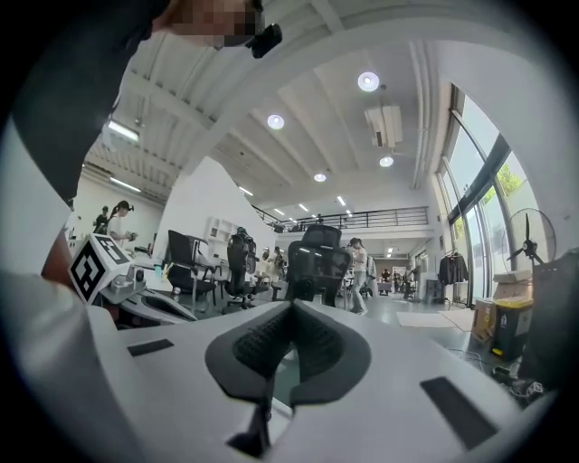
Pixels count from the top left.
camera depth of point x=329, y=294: 0.999 m.
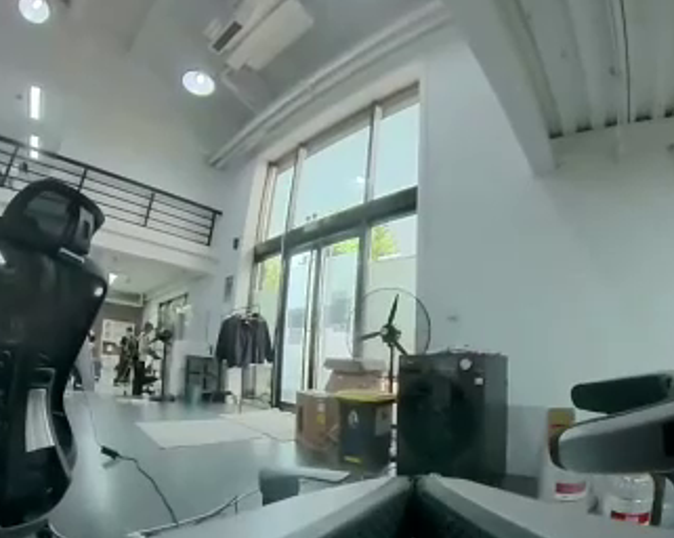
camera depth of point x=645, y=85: 1.522 m.
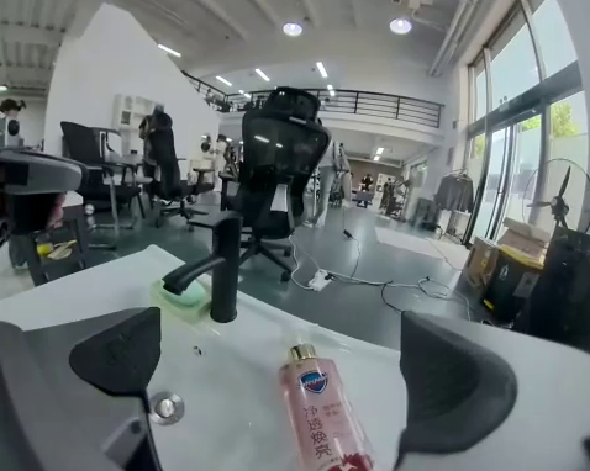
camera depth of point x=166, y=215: 1.969 m.
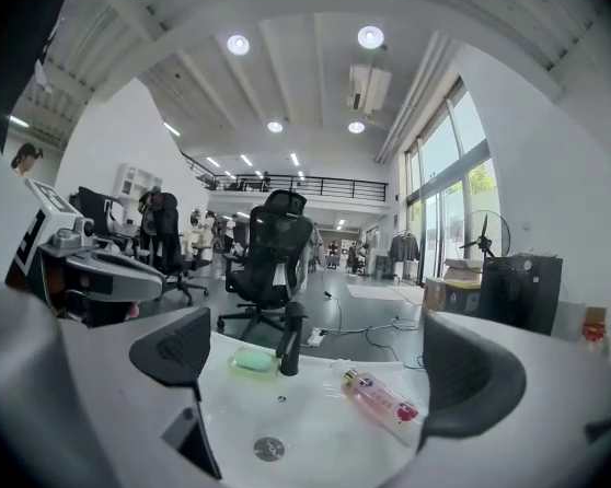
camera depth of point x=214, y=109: 5.193 m.
